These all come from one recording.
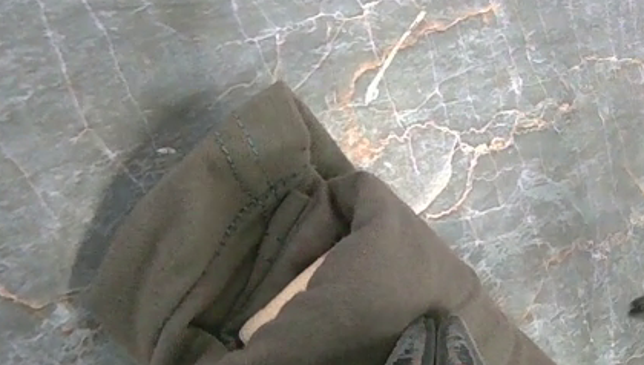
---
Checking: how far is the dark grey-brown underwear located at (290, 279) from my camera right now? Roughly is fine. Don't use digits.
Fourteen centimetres

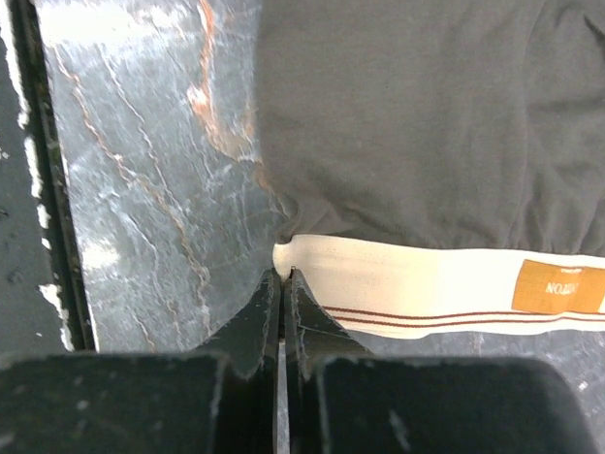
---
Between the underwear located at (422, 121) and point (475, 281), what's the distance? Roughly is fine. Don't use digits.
Seven centimetres

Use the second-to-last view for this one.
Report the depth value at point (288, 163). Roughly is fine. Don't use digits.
Fourteen centimetres

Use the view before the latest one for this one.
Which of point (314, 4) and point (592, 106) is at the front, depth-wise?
Point (314, 4)

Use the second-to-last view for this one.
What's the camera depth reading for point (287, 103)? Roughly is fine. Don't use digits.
Fourteen centimetres

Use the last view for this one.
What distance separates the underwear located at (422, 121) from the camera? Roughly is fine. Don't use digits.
Sixteen centimetres

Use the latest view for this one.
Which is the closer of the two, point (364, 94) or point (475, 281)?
Point (364, 94)

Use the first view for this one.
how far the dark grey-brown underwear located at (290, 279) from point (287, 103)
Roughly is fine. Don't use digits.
Four centimetres

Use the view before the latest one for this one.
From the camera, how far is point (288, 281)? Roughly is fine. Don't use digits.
Fourteen centimetres

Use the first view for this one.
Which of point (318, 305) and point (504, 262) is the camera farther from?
Point (504, 262)

